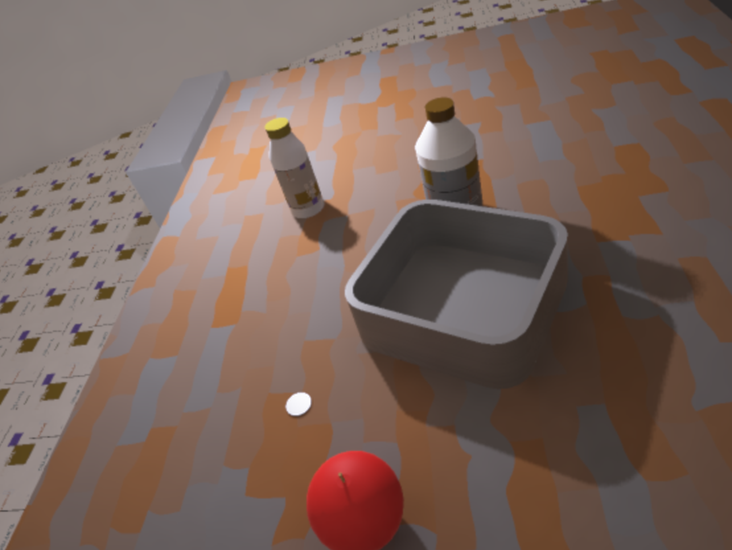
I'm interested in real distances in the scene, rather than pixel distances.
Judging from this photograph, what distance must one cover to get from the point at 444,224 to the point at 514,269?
90 mm

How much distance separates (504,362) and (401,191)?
0.338 metres

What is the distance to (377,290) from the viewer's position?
59.7 centimetres

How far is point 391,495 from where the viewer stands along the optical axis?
408 mm

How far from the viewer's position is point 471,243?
62.9 cm

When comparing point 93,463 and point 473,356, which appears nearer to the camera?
point 473,356

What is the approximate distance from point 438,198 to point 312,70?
1.979 ft

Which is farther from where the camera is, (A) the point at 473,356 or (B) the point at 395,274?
(B) the point at 395,274

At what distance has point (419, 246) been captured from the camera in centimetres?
65.7

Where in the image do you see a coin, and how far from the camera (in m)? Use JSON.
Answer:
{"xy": [299, 405], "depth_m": 0.542}

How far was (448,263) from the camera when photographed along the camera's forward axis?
631mm

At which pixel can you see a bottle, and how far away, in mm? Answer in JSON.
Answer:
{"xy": [448, 156], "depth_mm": 593}

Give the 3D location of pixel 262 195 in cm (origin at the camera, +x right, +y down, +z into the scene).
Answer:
(-15.2, -11.8, 82.7)

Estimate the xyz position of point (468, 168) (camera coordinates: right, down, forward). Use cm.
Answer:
(11.1, -11.5, 61.0)

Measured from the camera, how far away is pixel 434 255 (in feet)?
2.117

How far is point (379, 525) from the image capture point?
39.7 centimetres

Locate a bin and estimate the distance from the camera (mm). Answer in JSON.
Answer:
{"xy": [461, 290], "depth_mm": 598}

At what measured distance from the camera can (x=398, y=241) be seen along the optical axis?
61.6cm

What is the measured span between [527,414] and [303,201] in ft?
1.315
